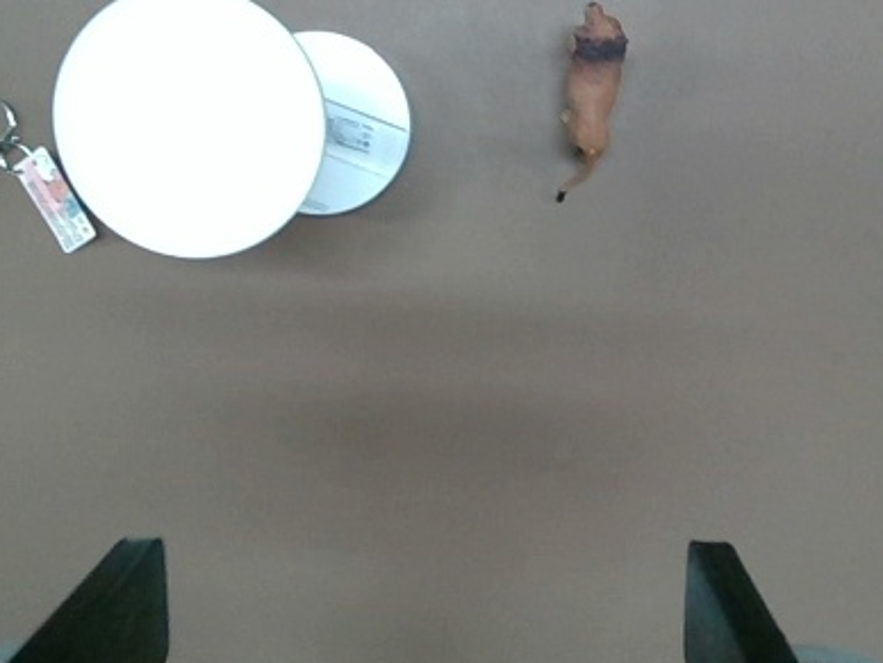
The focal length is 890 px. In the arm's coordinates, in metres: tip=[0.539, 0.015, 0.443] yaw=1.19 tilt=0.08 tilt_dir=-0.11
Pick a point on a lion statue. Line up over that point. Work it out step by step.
Lion statue: pixel (592, 96)
Where the gripper would land: (456, 211)
Gap right in the image: about 0.088 m
Gap up in the image: about 0.077 m
Image right, in the arm's axes = (cos(yaw), sin(yaw)) = (cos(1.19), sin(1.19)) = (0.372, 0.928)
Image up, in the arm's axes = (-sin(yaw), cos(yaw)) = (-0.928, 0.372)
Move = gap right * image right + gap up * image up = 0.088 * (0.372, 0.928) + 0.077 * (-0.928, 0.372) = (-0.039, 0.110) m
Target = tip + move = (0.539, 0.015) + (-0.039, 0.110) = (0.500, 0.125) m
Length of the move = sqrt((-0.039)^2 + 0.110^2) = 0.117 m
Lined up already (within 0.02 m)? 0.117 >= 0.02, so no
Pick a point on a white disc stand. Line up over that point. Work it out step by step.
White disc stand: pixel (219, 121)
Where the gripper would land: (456, 211)
Gap right in the image: about -0.097 m
Gap up in the image: about 0.073 m
Image right, in the arm's axes = (cos(yaw), sin(yaw)) = (cos(1.19), sin(1.19)) = (0.372, 0.928)
Image up, in the arm's axes = (-sin(yaw), cos(yaw)) = (-0.928, 0.372)
Move = gap right * image right + gap up * image up = -0.097 * (0.372, 0.928) + 0.073 * (-0.928, 0.372) = (-0.104, -0.063) m
Target = tip + move = (0.539, 0.015) + (-0.104, -0.063) = (0.435, -0.048) m
Length of the move = sqrt((-0.104)^2 + (-0.063)^2) = 0.122 m
Lined up already (within 0.02 m)? 0.122 >= 0.02, so no
